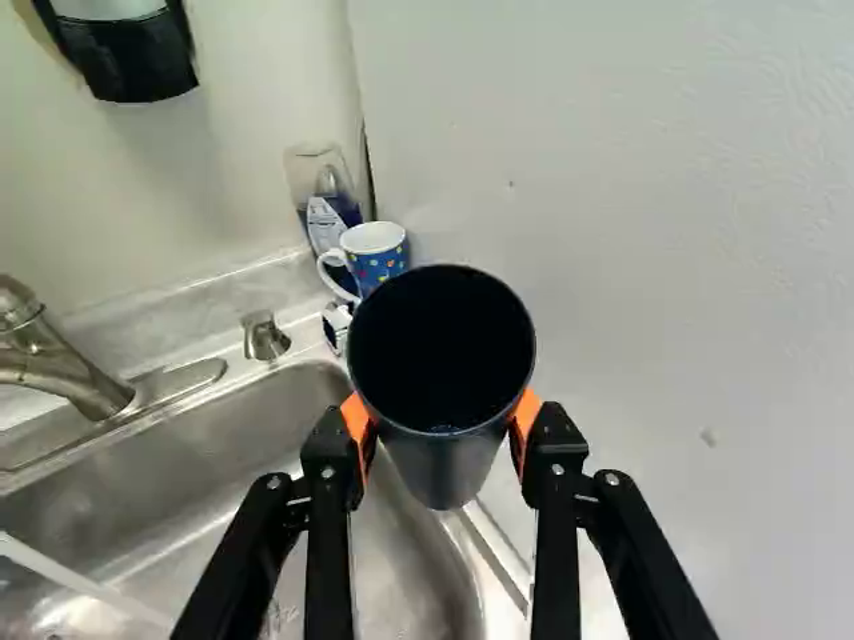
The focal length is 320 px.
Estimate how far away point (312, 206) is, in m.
0.43
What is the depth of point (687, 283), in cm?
17.1
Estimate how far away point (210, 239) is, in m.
0.45
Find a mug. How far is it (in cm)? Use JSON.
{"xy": [375, 255], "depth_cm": 40.6}
